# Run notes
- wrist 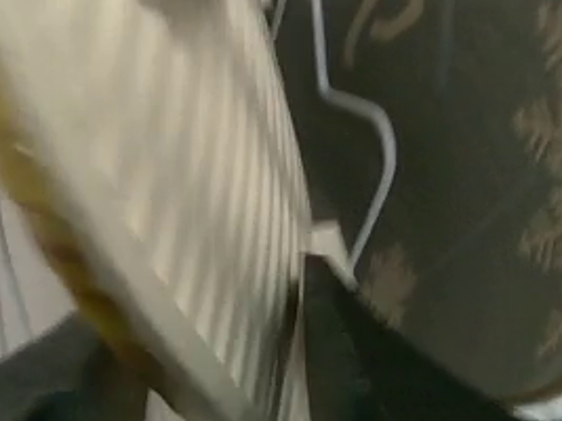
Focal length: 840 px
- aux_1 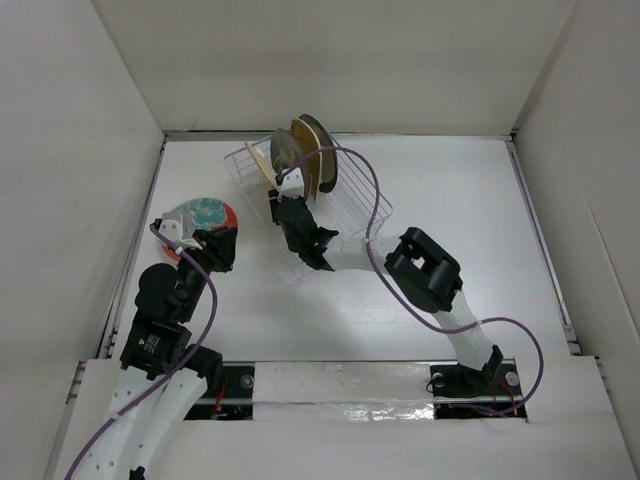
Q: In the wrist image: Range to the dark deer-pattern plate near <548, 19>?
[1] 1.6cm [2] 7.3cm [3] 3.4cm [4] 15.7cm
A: 4
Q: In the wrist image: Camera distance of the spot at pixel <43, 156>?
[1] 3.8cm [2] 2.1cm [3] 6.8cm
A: 3
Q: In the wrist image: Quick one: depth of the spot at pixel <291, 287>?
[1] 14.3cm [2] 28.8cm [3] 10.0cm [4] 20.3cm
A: 1
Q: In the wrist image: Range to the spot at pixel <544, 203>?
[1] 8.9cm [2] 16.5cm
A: 2
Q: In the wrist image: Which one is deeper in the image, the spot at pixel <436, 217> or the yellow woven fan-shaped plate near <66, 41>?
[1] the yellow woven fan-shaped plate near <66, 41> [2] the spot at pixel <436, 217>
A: 2
